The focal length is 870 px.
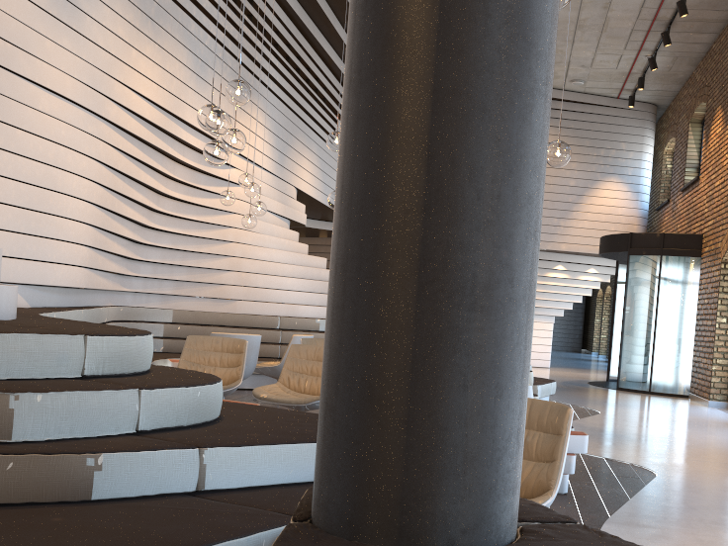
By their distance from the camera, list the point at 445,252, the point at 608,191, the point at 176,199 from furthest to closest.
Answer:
1. the point at 608,191
2. the point at 176,199
3. the point at 445,252

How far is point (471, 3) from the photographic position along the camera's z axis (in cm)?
142

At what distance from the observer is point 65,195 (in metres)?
6.97

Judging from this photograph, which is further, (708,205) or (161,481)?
(708,205)

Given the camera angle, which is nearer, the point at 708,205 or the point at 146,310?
the point at 146,310

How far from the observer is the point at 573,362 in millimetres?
24892

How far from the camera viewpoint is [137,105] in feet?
26.8

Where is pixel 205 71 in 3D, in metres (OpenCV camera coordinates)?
(-1.71, -2.16, 9.69)

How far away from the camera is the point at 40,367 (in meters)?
3.30

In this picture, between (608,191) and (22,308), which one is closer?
(22,308)

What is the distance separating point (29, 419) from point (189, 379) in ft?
2.89

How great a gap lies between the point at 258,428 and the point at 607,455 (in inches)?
177

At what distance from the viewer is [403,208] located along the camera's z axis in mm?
1422

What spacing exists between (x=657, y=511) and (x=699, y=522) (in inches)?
11.2

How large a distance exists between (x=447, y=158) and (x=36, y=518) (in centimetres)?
194

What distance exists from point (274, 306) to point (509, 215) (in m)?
10.2

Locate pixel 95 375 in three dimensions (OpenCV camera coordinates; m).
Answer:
(-1.07, 0.41, 3.51)

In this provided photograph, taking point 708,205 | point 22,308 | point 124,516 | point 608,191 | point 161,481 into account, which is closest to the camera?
point 124,516

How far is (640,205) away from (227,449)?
1755cm

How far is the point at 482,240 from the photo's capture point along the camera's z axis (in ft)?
4.65

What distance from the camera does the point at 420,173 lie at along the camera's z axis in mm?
1417

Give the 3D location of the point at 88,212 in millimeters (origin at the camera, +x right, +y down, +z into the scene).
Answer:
(-2289, -498, 7445)

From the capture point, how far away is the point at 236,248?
11.2 m
